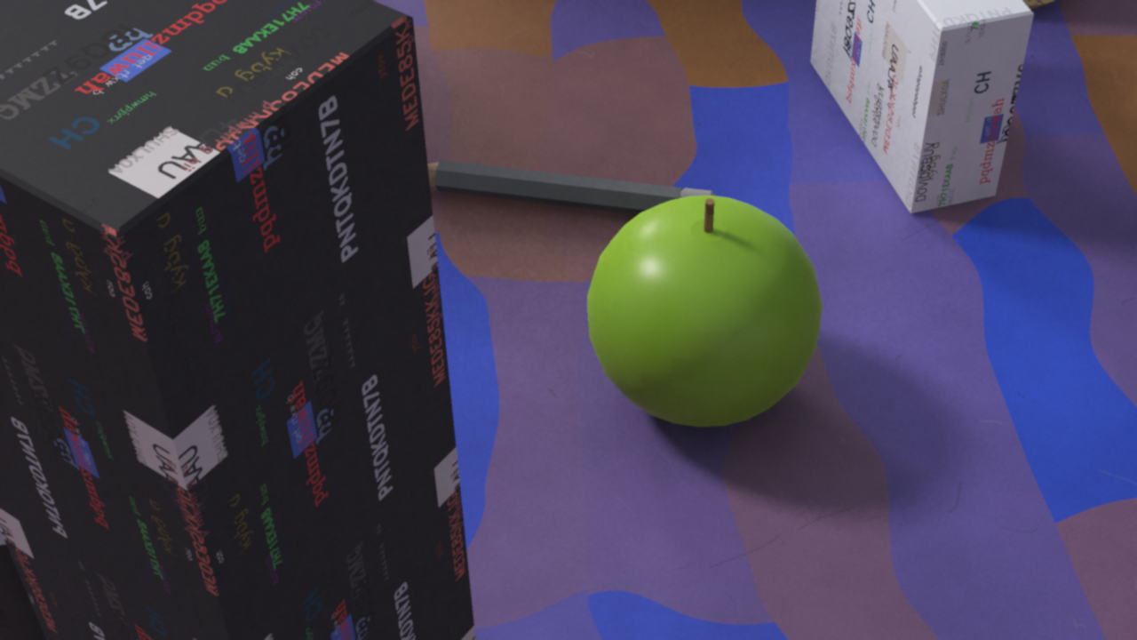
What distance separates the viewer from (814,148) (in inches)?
22.17

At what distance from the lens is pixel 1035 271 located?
1.700 feet

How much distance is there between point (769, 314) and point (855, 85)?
0.501ft

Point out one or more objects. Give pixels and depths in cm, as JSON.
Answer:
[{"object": "box", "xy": [926, 88], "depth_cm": 50.5}]

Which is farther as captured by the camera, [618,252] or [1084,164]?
[1084,164]

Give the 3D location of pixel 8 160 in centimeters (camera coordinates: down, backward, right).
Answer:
(-2.4, -25.0, -8.5)

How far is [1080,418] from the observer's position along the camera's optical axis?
1.556ft

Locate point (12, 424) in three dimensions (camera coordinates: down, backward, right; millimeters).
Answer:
(19, -309, -104)

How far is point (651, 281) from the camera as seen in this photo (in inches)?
17.26

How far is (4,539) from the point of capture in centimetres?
35.4

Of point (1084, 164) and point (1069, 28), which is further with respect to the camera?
point (1069, 28)

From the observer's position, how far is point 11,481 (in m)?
0.329

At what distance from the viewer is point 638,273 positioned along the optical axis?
44.2cm

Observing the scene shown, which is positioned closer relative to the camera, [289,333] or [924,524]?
[289,333]

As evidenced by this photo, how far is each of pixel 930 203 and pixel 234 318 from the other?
0.320m

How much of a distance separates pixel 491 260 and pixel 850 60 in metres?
0.142

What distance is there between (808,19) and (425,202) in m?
0.347

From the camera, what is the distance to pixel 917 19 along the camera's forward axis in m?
0.502
